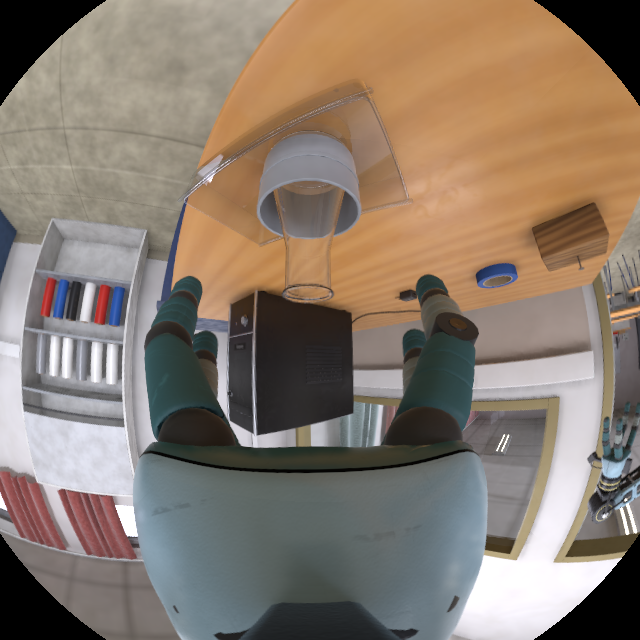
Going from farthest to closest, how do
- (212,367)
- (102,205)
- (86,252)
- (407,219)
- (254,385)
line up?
1. (86,252)
2. (102,205)
3. (254,385)
4. (407,219)
5. (212,367)

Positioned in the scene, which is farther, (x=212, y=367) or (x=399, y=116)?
(x=399, y=116)

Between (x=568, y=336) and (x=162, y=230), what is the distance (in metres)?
2.505

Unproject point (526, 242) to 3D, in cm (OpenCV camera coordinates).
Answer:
(39.4, -14.8, 30.0)

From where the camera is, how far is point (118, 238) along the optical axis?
4.359 feet

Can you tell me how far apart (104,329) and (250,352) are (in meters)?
1.735

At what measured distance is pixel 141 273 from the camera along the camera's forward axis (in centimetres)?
152.4

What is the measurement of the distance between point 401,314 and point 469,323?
0.915m

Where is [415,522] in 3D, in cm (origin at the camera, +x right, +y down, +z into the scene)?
(1.4, 2.9, 2.2)

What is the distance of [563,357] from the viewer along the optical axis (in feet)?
1.773

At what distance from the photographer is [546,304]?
25.51 inches

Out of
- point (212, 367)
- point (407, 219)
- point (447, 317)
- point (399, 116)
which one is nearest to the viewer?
point (447, 317)

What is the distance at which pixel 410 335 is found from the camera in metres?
0.133

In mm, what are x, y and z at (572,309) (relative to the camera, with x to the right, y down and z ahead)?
(1038, -43, 542)

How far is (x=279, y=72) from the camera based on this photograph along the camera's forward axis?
0.322ft

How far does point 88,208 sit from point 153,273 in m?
0.855

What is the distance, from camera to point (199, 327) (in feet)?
4.829

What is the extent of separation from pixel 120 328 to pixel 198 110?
1.681 m

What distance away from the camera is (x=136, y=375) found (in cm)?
145.0

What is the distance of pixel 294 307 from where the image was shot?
67.2 cm

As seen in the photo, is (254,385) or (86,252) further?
(86,252)

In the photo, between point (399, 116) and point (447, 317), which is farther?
point (399, 116)

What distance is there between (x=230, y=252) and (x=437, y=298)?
1.267 ft
